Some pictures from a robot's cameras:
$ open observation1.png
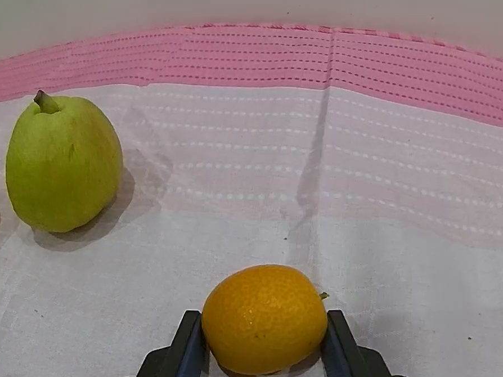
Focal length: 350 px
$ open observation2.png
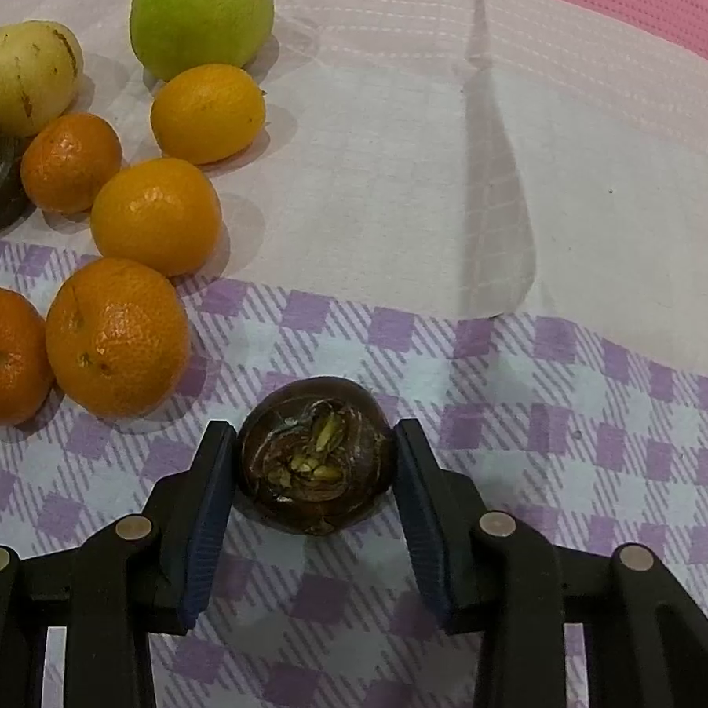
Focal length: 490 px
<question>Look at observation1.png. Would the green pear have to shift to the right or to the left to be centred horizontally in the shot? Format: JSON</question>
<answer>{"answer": "right"}</answer>
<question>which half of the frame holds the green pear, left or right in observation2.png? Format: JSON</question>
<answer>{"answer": "left"}</answer>
